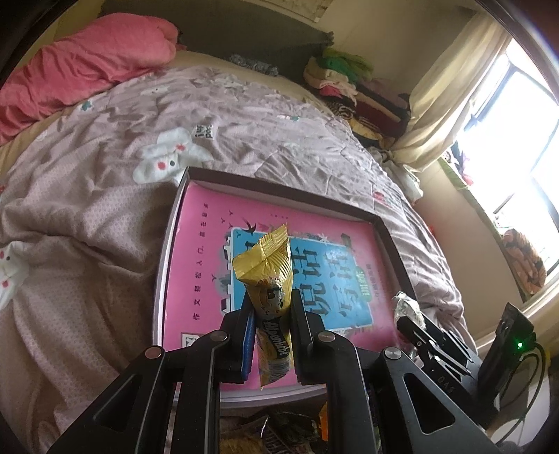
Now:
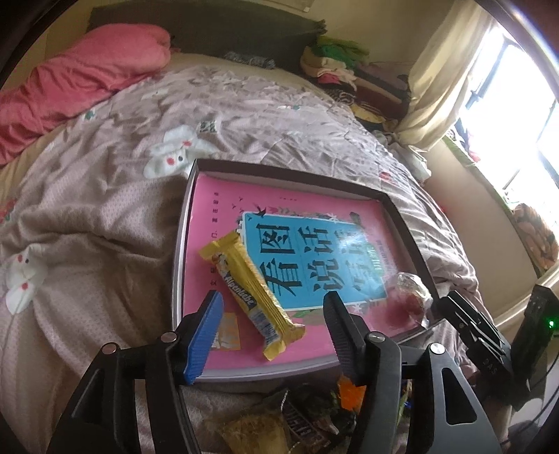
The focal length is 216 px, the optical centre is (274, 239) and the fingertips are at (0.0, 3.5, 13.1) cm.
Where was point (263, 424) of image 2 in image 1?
[242, 448]
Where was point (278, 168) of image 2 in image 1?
[272, 183]
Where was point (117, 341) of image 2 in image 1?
[97, 356]
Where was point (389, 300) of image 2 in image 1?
[374, 327]
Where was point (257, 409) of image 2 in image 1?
[237, 434]
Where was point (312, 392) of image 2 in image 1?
[292, 419]
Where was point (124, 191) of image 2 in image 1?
[110, 195]
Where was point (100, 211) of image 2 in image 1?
[83, 216]
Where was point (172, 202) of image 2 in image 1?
[159, 211]
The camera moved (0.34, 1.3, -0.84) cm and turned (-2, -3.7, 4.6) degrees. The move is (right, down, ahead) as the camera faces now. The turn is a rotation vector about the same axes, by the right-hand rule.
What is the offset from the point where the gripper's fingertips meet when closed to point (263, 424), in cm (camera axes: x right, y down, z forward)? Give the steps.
Match in image 1: (242, 448)
Lens distortion: too large to triangulate
Depth by eye ≈ 10.4 cm
Right of the camera ≈ -0.7 cm
Down from the camera ≈ 12.3 cm
From the fingertips = (right, down, depth) − fingertips = (-0.7, 12.3, 10.4) − (0.0, 3.5, 13.1) = (-0.7, 8.8, -2.7) cm
Between the fingers? no
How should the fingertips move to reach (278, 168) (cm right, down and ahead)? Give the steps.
Match in image 1: (272, 183)
Lens distortion: small
With the camera's turn undone = (272, 183) rotated by (2, 3.7, -4.6) degrees = (281, 175)
Shift in y = 175 − 168 = 7 px, too small to triangulate
Depth by eye ≈ 26.6 cm
Right of the camera ≈ 0.5 cm
Down from the camera ≈ -9.0 cm
From the fingertips = (right, down, depth) − fingertips = (0.5, -9.0, 26.6) − (0.0, 3.5, 13.1) = (0.5, -12.5, 13.5) cm
Between the fingers? no
